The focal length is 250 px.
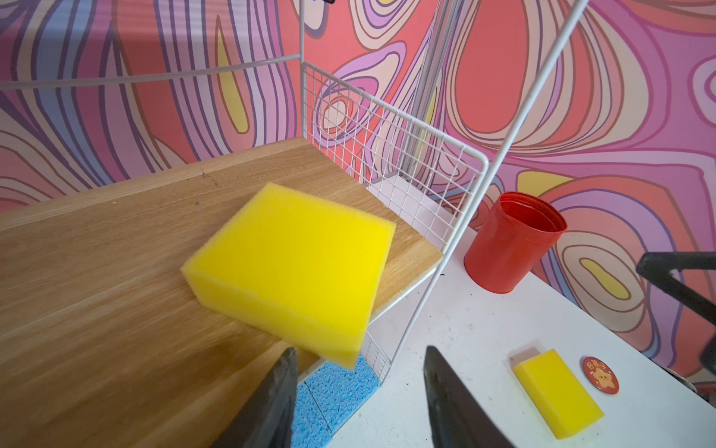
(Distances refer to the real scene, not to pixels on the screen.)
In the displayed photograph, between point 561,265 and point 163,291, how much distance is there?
0.687 meters

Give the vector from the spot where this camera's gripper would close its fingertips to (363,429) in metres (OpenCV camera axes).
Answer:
(0.004, 0.190, 0.213)

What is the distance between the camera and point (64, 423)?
0.310 ft

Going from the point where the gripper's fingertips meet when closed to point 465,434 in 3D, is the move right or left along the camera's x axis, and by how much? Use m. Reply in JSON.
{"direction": "right", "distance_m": 0.026}

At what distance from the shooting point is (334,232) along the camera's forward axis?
0.457ft

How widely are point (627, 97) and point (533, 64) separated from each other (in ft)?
0.509

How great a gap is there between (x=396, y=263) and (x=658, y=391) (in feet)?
1.807

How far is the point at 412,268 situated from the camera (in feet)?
0.541

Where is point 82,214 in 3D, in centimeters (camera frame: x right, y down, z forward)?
(-18.4, -0.3, 16.5)

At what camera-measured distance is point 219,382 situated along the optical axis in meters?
0.109

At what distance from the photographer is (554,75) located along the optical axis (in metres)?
0.454

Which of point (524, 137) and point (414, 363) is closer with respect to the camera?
point (414, 363)

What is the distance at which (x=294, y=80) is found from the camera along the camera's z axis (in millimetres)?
445

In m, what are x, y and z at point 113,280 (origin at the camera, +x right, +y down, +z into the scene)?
(-0.134, 0.031, 0.136)

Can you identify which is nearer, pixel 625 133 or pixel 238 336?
pixel 238 336

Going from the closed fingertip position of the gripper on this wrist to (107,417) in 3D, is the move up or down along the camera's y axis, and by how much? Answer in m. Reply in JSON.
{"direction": "down", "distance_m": 0.020}

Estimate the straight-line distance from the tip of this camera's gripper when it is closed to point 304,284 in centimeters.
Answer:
4.0

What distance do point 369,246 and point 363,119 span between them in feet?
1.698

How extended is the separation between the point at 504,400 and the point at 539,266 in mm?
344

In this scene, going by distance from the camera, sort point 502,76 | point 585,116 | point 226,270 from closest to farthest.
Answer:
point 226,270
point 585,116
point 502,76

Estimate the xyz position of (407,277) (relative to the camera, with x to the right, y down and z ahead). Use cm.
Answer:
(3.0, 3.4, 16.0)

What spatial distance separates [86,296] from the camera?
128mm

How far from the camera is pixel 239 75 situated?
0.387 m

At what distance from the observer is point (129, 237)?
0.157 meters

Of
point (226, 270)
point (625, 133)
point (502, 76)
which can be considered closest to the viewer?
point (226, 270)

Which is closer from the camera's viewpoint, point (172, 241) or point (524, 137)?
point (172, 241)

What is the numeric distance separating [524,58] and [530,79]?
0.127 ft
